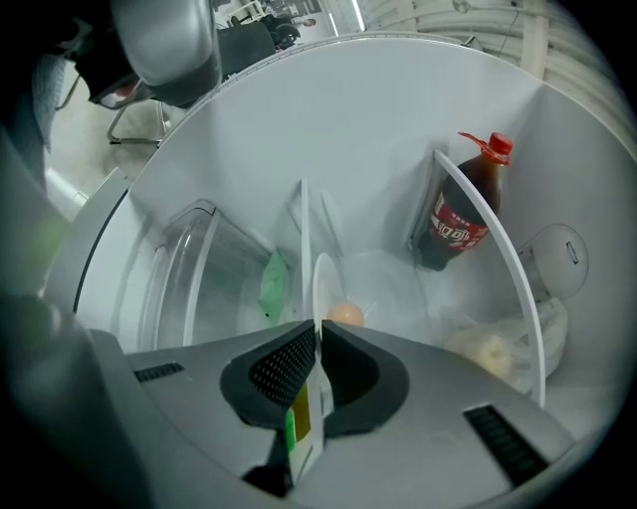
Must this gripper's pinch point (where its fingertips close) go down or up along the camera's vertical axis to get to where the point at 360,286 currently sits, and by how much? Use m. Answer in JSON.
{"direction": "down", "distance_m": 0.040}

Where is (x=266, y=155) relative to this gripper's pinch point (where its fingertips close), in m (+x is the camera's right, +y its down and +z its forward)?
(-0.061, -0.176, 0.062)

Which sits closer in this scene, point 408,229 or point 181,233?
point 181,233

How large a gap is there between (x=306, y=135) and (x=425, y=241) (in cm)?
29.9

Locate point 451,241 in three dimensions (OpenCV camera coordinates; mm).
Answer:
(221, -18, 204)

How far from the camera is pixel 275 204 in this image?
244 mm

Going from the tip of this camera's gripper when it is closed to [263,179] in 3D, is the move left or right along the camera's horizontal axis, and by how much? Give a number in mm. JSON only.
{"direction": "left", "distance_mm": 74}

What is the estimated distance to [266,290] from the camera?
0.31 m

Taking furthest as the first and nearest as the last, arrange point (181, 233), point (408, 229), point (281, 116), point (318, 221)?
point (408, 229) > point (318, 221) > point (181, 233) > point (281, 116)

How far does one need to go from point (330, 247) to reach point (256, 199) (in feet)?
0.70

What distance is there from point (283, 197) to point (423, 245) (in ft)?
1.00

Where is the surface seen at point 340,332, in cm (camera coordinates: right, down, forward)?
(1.4, 5.3, 9.1)

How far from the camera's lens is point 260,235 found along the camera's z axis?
317 mm

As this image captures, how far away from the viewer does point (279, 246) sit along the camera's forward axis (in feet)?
1.19

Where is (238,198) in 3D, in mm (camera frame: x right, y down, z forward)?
(-132, -88, 223)

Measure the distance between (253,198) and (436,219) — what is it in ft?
1.02

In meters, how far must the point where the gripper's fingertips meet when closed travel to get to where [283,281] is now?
0.26

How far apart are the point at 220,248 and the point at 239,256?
0.185 ft

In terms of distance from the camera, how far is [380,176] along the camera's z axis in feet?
0.68

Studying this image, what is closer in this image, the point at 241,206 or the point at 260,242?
the point at 241,206

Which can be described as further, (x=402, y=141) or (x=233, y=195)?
(x=233, y=195)

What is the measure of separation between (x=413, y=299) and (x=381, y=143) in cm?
34.6

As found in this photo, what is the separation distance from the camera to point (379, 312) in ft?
1.13

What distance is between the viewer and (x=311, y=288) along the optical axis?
0.452 ft

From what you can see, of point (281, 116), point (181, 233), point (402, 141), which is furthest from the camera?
point (181, 233)

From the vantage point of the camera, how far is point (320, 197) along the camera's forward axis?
9.43 inches

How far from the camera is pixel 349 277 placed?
405 mm
